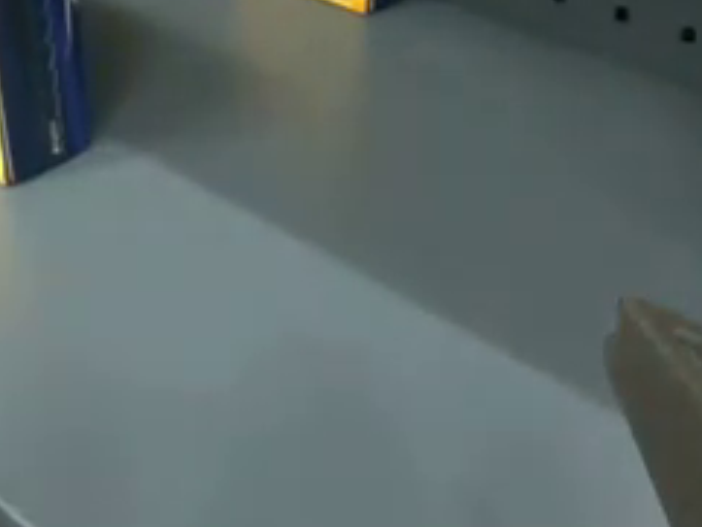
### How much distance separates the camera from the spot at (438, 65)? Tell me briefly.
That's 380 millimetres.

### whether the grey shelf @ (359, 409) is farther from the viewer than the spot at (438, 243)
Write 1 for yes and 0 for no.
0

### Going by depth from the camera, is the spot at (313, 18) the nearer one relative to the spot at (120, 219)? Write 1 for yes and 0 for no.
0

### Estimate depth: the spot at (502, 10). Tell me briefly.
The spot at (502, 10) sits about 451 millimetres away.

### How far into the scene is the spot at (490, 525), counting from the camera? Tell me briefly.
It's roughly 216 millimetres from the lens.

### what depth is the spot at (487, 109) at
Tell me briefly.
Depth: 357 millimetres.

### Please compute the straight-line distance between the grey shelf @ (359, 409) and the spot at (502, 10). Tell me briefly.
Around 266 millimetres.

